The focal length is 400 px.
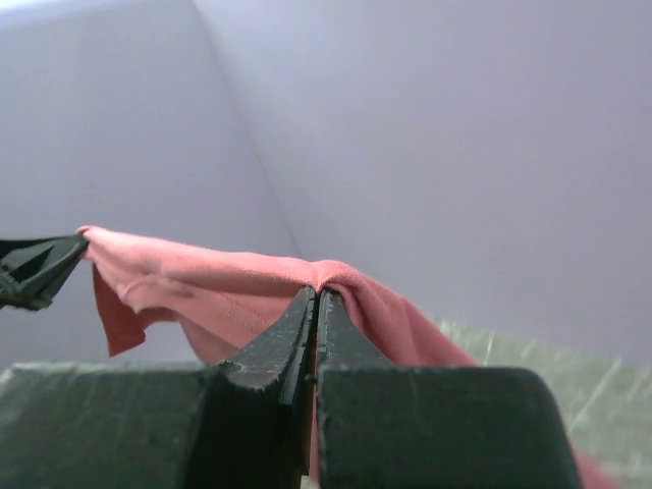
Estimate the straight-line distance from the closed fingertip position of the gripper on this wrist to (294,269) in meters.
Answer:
0.015

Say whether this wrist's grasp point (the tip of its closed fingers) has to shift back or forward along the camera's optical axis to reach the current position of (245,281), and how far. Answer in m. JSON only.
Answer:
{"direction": "forward", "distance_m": 0.029}

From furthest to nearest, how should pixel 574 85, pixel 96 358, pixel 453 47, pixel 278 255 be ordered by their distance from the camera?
pixel 278 255, pixel 96 358, pixel 453 47, pixel 574 85

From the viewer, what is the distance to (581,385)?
0.737m

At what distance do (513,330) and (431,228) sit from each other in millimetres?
297

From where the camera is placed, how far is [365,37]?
712 millimetres

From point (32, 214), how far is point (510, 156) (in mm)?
857

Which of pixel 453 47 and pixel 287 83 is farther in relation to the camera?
pixel 287 83

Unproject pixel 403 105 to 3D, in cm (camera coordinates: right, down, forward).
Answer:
(12.9, -25.4, 74.2)

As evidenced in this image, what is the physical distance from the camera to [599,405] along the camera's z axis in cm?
69.5

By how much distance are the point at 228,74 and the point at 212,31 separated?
0.326 feet

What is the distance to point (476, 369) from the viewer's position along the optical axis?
0.110ft

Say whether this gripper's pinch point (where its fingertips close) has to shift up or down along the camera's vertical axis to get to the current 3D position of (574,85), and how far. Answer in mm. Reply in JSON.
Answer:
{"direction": "up", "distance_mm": 242}

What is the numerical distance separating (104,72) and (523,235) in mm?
875

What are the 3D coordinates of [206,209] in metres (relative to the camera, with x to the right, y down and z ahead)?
(-0.317, -0.082, 0.991)

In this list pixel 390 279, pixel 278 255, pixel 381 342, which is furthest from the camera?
pixel 278 255

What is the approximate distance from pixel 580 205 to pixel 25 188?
961 millimetres

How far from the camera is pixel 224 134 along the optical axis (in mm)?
1010

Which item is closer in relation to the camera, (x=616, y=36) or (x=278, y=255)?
(x=616, y=36)

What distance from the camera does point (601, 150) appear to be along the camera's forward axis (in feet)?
1.922

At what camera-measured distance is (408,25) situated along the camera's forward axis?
0.657m

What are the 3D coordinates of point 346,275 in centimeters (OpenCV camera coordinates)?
(0.4, 1.2, 14.3)

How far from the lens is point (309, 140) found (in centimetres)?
93.6

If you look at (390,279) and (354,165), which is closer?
(354,165)

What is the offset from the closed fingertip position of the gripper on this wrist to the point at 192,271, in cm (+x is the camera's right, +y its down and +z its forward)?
(-6.5, -0.4, 4.9)

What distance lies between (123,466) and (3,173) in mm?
875

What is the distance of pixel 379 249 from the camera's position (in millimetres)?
1002
